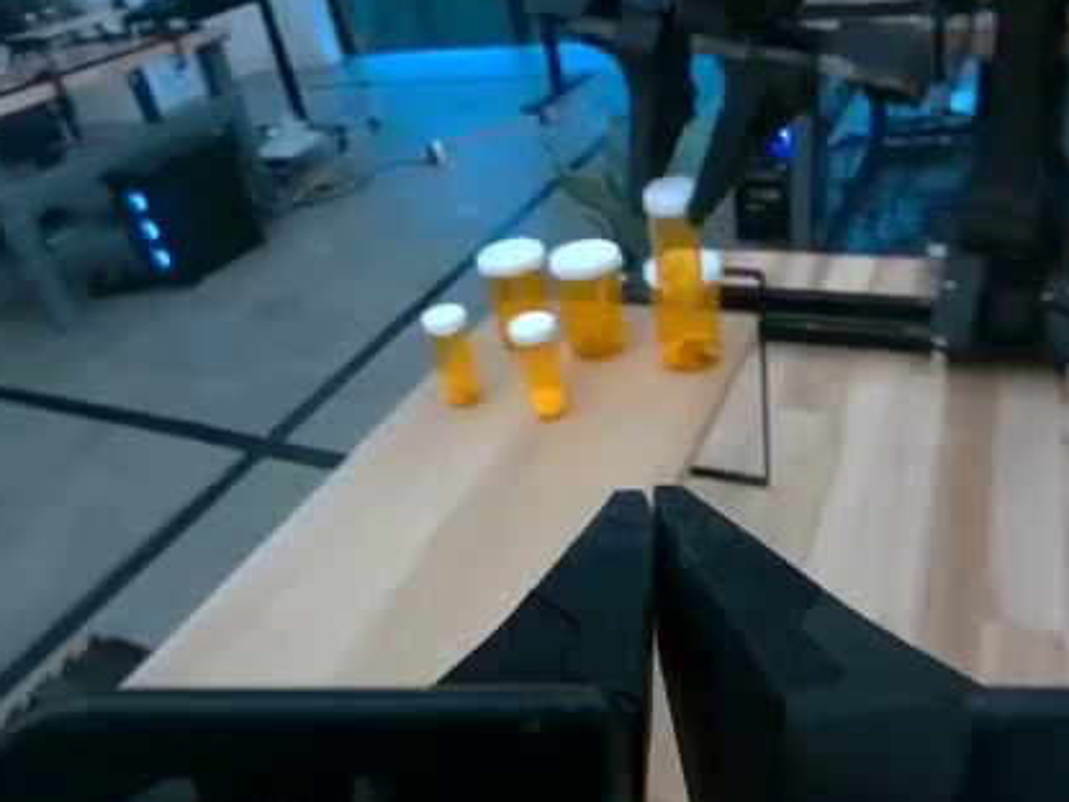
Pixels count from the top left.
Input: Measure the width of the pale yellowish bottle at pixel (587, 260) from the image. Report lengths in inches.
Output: 1.5 in.
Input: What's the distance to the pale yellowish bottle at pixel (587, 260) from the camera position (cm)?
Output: 52.3 cm.
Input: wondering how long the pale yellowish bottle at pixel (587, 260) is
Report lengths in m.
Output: 0.077 m.
